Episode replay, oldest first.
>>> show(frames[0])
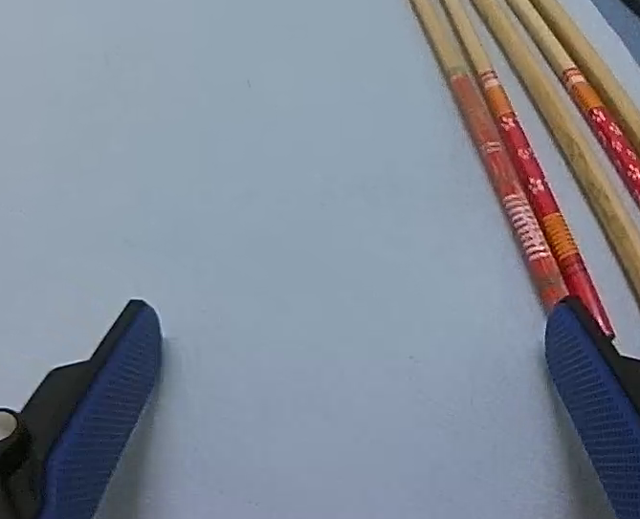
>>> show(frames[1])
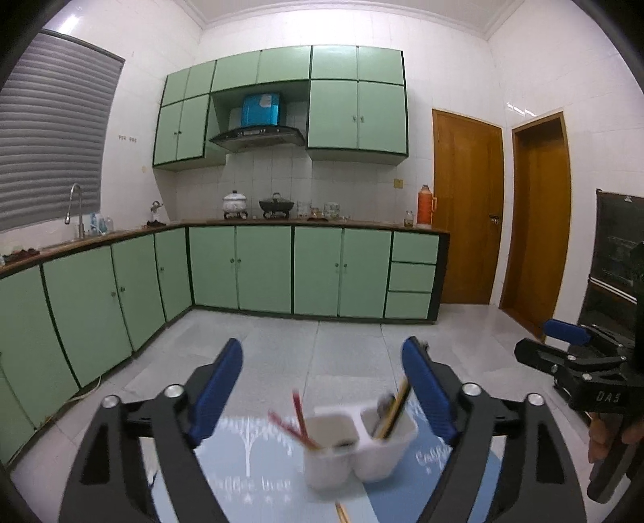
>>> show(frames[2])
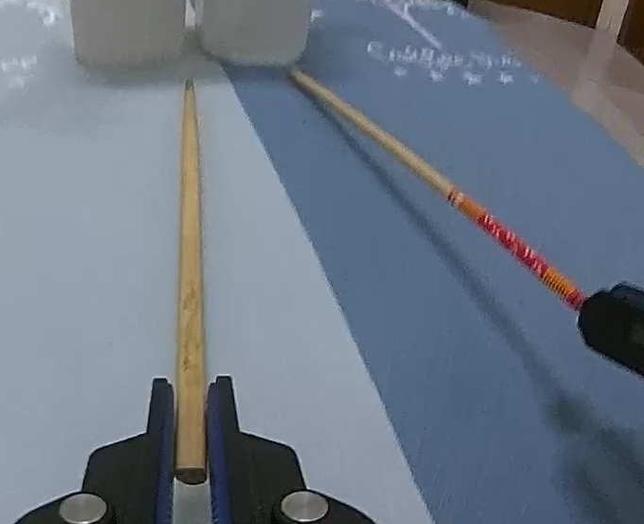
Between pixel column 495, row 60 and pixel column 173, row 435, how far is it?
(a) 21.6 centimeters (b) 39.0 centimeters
(b)
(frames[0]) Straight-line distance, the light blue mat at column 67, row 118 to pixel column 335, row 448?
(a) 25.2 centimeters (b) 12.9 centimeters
(b)
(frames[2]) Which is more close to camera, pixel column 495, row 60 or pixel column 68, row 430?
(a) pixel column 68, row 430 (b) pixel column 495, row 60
(a)
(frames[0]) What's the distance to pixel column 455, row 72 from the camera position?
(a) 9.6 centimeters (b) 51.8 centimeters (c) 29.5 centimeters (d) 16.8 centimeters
(d)
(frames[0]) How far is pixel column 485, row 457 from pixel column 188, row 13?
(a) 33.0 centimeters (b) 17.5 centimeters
(b)
